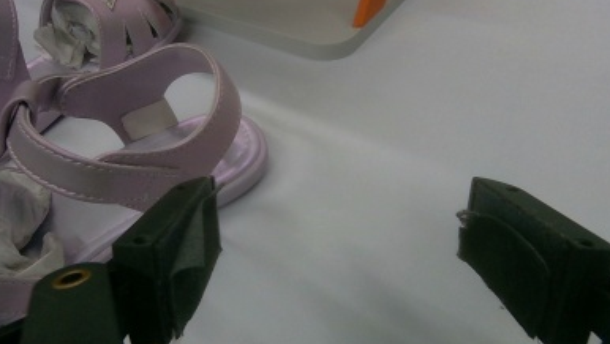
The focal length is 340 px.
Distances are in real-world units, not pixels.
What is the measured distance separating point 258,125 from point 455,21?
178mm

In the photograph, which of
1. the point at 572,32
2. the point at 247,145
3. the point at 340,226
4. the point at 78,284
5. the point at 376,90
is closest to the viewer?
the point at 78,284

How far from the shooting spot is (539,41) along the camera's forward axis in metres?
0.23

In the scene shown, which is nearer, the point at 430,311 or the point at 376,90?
the point at 430,311

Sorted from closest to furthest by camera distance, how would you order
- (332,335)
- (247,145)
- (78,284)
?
1. (78,284)
2. (332,335)
3. (247,145)

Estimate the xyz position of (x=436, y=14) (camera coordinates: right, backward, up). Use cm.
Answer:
(10.3, -26.5, 12.3)

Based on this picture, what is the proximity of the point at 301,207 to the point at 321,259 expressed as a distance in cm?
2.7

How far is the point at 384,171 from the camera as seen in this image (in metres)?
0.17

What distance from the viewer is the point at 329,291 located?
0.13 m

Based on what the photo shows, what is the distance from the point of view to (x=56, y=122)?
0.21 metres

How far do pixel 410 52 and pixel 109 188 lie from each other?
203 mm

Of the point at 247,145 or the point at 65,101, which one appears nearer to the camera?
the point at 65,101

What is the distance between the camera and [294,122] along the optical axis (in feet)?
0.64

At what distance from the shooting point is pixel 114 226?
0.15 metres

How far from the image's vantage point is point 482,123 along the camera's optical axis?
18.8 cm

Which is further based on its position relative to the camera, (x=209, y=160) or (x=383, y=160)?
(x=383, y=160)

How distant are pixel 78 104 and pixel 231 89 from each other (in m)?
0.07

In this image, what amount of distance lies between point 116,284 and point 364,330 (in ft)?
0.29

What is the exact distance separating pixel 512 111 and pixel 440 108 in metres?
0.04

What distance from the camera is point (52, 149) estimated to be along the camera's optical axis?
3.94 inches

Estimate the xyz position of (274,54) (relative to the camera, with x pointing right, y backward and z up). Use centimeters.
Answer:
(-2.2, -24.2, 8.3)

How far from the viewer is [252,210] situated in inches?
6.29

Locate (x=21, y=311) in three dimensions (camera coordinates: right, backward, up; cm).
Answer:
(-9.3, -11.3, -4.6)
